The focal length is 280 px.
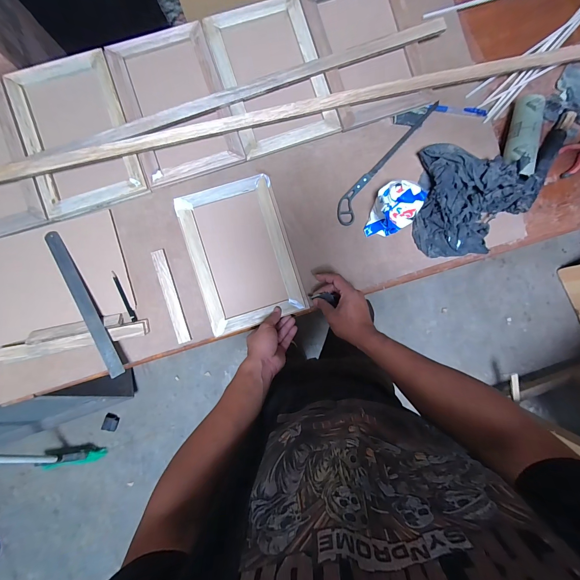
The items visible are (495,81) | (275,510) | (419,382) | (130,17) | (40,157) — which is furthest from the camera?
(130,17)

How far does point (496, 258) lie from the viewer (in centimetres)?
136.9

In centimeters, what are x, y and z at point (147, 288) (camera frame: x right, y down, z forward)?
(-29.8, -0.3, 59.3)

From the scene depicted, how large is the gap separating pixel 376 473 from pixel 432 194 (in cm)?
53.6

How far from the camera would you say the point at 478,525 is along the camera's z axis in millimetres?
201

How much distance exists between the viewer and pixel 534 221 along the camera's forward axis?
632 mm

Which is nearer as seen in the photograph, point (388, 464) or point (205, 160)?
point (388, 464)

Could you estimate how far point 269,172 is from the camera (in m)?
0.612

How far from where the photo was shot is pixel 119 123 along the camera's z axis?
583 millimetres

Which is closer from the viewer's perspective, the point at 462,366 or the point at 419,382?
the point at 419,382

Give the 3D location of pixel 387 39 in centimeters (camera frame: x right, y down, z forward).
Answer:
(20.3, -52.4, 59.5)

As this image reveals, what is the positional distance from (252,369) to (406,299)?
1.088 metres

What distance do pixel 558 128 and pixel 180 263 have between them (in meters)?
0.870

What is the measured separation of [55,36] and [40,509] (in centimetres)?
186.2

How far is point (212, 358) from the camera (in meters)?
1.357

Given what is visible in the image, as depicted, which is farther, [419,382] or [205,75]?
[205,75]

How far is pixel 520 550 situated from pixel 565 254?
172.9cm

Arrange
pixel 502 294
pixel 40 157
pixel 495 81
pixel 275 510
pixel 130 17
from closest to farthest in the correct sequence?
pixel 275 510, pixel 40 157, pixel 495 81, pixel 130 17, pixel 502 294

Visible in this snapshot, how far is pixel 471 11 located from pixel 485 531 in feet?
3.025

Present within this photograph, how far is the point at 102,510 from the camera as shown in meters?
1.414

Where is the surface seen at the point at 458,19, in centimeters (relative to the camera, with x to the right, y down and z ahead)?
(36.5, -58.4, 61.4)

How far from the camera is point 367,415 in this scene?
35.0cm

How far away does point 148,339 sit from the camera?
1.956 ft
